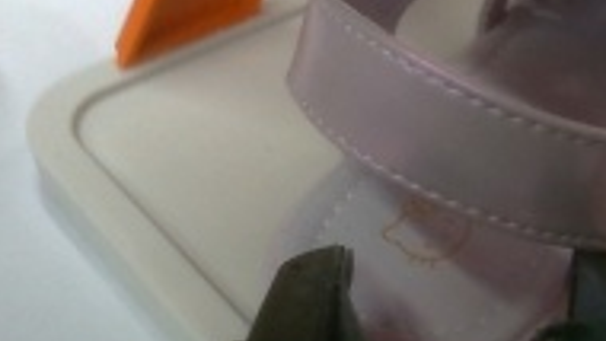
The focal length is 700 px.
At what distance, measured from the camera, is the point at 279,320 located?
0.258 feet

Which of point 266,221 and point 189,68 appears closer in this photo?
point 266,221

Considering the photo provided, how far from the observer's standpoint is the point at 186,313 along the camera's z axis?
0.131 m

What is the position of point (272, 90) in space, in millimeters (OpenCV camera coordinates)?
(-7, -19, 178)

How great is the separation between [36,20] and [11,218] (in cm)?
7.3

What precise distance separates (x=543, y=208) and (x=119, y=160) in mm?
107

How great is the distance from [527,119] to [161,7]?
122 mm

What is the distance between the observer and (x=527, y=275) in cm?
9.9

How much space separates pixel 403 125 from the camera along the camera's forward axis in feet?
0.249

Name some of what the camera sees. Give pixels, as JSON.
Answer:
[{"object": "pink sandal", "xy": [550, 125]}]

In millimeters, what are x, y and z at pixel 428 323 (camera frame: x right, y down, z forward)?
(18, 21, 94)

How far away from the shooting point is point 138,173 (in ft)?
0.514

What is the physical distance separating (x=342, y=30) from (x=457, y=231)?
0.133 ft

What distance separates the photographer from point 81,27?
20.9cm

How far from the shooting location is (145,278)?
0.448ft

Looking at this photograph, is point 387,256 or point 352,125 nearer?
point 352,125

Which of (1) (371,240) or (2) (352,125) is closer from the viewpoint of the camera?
(2) (352,125)

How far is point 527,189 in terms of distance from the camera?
7.4 centimetres
